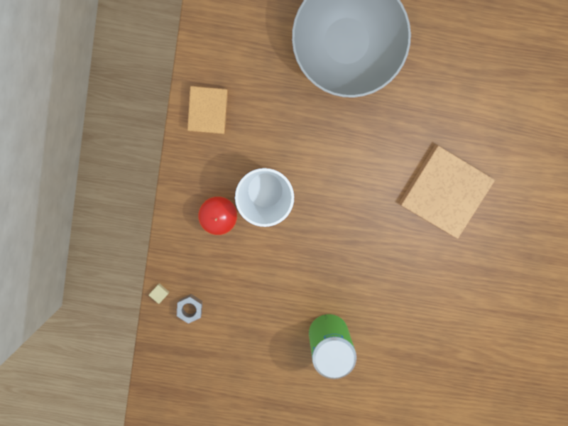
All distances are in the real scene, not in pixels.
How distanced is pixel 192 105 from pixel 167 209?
0.17 m

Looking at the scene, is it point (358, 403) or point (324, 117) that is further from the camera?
point (358, 403)

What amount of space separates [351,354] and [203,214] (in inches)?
12.22

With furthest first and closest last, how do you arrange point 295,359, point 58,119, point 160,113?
1. point 160,113
2. point 58,119
3. point 295,359

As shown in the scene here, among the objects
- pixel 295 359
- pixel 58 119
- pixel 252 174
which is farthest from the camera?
pixel 58 119

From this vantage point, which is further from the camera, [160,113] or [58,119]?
[160,113]

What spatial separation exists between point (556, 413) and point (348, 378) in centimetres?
36.4

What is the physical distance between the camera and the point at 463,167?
1094 mm

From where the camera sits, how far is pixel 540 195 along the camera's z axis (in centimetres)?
112.7

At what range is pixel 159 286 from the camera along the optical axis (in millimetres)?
1131

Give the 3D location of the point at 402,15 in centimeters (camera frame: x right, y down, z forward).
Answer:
(17.5, -29.0, 101.8)

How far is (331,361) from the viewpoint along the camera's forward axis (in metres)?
1.04

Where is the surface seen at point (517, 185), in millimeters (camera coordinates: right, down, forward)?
(379, -44, 1124)

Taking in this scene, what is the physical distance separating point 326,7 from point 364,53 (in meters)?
0.09

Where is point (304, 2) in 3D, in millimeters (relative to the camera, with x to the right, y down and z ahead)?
(29, -305, 1005)

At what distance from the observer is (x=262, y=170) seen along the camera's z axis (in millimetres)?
1027

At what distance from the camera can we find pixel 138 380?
1.17 metres

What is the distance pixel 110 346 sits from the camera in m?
1.85

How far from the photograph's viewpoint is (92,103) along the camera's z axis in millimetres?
1743

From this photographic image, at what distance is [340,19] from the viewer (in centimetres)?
107.4

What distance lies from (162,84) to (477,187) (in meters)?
0.93

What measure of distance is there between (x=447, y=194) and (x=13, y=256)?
2.821 feet
